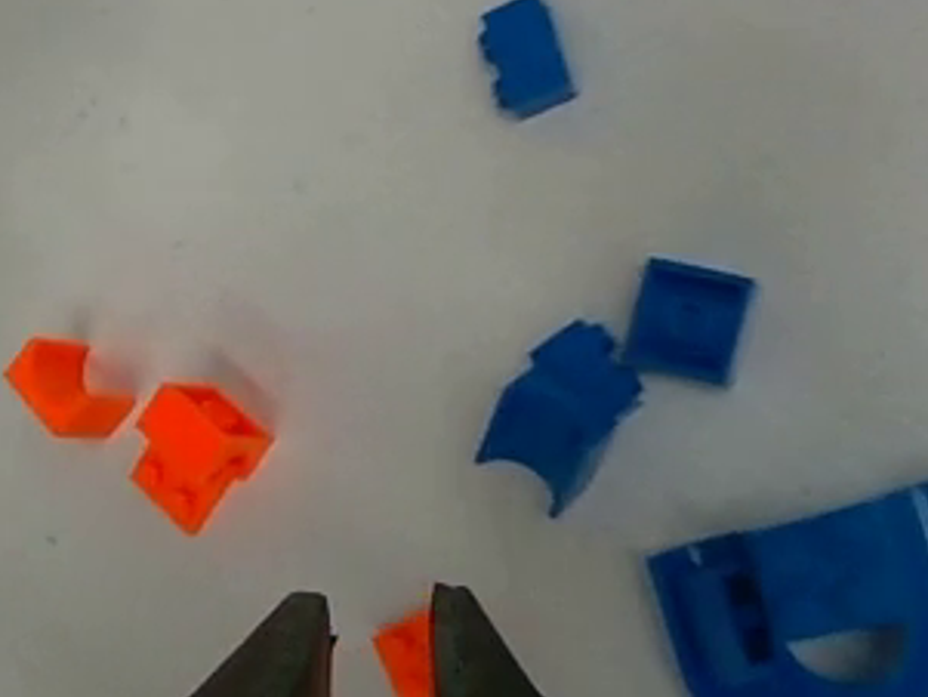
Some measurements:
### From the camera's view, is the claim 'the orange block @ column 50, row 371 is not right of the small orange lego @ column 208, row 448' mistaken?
no

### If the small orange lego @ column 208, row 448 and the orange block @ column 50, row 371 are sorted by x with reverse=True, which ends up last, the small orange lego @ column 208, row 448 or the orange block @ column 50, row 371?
the orange block

